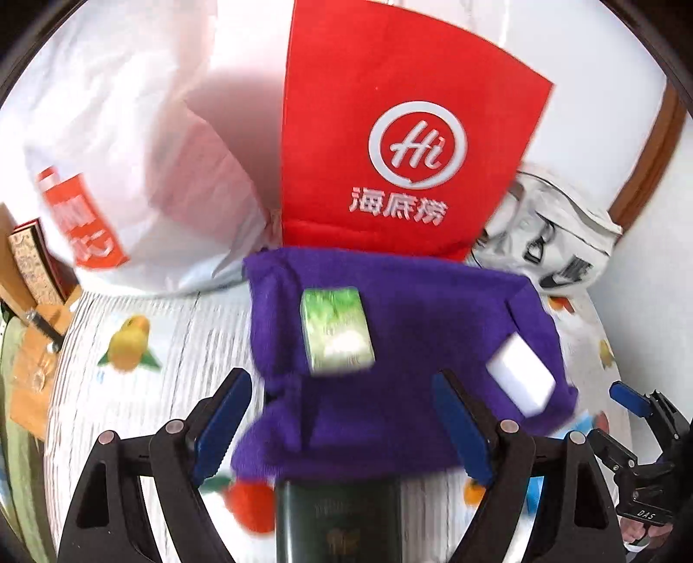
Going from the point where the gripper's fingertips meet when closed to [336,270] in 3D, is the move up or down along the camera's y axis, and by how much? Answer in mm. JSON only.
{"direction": "up", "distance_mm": 65}

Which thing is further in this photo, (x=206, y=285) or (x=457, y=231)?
(x=457, y=231)

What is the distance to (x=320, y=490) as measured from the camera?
0.13 m

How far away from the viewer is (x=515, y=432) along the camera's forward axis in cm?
6.4

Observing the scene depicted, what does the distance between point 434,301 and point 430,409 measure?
0.12 metres

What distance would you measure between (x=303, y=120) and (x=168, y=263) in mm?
160

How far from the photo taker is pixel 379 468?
16.4 centimetres

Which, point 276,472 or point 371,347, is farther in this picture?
point 371,347

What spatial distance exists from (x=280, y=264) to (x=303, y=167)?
3.61 inches

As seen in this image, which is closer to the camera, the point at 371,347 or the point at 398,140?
the point at 398,140

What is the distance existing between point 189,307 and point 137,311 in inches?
2.59

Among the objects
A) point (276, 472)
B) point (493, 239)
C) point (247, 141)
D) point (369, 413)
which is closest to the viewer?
point (276, 472)

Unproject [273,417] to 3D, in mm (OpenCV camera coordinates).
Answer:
(-47, 80, 167)

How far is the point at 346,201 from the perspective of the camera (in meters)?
0.24

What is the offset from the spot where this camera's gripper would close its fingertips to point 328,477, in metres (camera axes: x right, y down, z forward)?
(-0.009, 0.075, 0.009)

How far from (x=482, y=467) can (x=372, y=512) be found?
101mm

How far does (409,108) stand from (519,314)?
274mm

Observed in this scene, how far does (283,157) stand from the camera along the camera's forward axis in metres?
0.20

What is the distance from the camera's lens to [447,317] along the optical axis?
0.28 metres

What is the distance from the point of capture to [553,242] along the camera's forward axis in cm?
27.2

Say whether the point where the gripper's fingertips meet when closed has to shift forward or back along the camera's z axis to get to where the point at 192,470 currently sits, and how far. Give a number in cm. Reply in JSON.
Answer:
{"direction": "back", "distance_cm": 7.5}

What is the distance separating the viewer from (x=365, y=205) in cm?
24.2

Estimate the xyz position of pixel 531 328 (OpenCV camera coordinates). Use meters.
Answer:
(0.239, 0.035, 0.274)

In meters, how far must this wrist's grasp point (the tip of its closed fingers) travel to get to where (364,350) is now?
0.09

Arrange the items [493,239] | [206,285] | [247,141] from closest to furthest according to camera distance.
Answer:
[206,285] < [247,141] < [493,239]

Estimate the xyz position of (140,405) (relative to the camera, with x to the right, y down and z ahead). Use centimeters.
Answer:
(-18.3, 9.6, 17.7)

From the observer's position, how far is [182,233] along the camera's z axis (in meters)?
0.17
